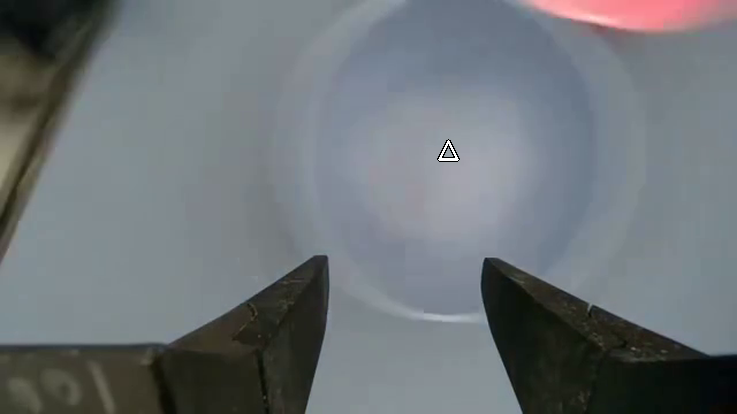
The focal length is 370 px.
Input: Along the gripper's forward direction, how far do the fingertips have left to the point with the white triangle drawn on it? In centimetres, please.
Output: About 11.6cm.
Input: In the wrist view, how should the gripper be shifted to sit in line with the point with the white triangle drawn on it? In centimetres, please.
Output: The move is 3.5cm to the right and 1.2cm up.
